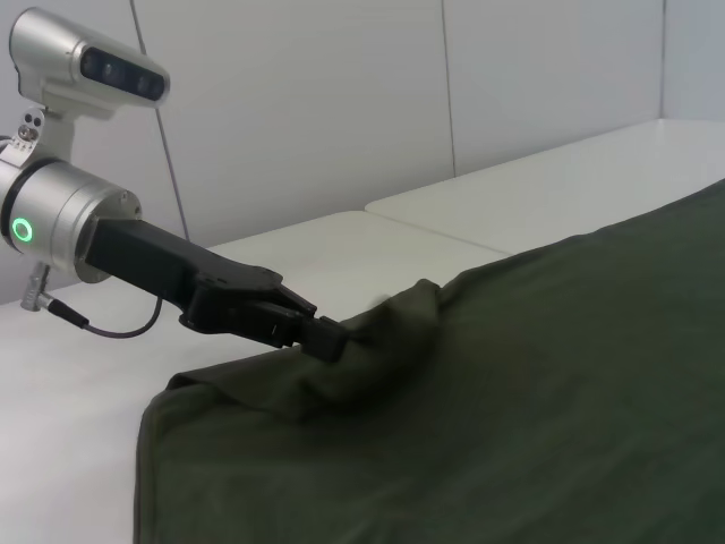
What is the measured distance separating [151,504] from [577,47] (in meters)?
0.902

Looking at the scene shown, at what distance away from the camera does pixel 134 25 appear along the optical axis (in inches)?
29.04

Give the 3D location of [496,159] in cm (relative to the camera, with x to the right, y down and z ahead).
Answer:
(18.8, -16.8, 101.3)

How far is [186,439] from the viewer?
415 mm

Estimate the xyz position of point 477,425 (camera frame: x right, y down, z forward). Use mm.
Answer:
(62, 88, 397)

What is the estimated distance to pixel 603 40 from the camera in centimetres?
103.7

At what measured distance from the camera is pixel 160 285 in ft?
1.291

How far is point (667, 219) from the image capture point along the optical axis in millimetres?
678

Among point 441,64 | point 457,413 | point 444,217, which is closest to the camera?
point 457,413

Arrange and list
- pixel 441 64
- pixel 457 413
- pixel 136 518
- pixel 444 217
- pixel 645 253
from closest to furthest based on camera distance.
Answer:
pixel 136 518
pixel 457 413
pixel 645 253
pixel 444 217
pixel 441 64

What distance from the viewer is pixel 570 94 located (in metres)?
1.039

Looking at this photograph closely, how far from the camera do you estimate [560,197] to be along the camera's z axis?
80.0 centimetres

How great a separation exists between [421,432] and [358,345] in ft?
0.338

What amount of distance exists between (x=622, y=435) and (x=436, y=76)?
65.4 centimetres

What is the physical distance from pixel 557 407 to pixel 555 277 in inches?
7.54

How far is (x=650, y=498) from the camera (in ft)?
1.086

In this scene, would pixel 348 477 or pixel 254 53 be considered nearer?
pixel 348 477

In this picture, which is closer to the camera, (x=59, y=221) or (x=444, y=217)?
(x=59, y=221)

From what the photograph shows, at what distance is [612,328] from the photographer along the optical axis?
485 millimetres

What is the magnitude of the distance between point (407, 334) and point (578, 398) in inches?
5.05

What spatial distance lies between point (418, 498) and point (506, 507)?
0.142 feet

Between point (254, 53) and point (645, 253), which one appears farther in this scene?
point (254, 53)

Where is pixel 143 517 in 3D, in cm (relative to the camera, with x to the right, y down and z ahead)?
(-11.4, 12.4, 35.1)
